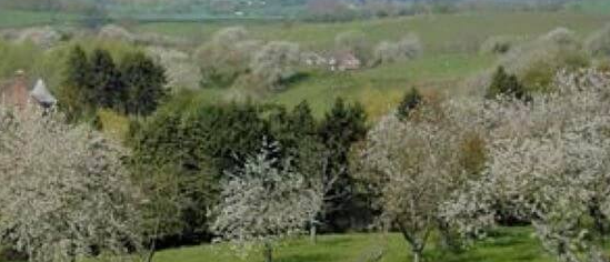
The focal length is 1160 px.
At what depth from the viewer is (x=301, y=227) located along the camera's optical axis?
7158cm

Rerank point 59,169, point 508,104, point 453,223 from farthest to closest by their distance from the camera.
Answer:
point 508,104, point 453,223, point 59,169

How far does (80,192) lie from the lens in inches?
1828

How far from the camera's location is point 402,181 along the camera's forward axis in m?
60.0

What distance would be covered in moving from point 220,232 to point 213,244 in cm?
200

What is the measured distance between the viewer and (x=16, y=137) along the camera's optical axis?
146 ft

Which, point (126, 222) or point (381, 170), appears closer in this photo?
point (126, 222)

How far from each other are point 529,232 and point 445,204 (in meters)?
11.9

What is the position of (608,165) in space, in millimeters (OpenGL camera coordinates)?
(13144, -1482, -52701)

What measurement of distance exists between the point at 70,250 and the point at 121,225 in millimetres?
2426

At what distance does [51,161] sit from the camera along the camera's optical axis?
148 feet

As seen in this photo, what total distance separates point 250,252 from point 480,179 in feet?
52.5

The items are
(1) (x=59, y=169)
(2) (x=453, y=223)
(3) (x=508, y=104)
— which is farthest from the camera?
(3) (x=508, y=104)

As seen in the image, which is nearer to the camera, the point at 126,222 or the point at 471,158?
the point at 126,222

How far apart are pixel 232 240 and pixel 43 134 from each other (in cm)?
2370

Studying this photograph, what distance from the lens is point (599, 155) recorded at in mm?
52176

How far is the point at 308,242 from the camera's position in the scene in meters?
75.9

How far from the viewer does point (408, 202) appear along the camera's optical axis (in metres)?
60.4

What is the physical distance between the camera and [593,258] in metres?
48.7

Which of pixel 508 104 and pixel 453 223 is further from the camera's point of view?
pixel 508 104

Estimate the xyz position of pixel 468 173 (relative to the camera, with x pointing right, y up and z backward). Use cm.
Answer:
(872, -227, -6415)

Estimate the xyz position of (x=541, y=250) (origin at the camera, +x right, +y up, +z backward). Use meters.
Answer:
(11.74, -5.94, -60.24)

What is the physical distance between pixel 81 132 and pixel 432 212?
20.0 m
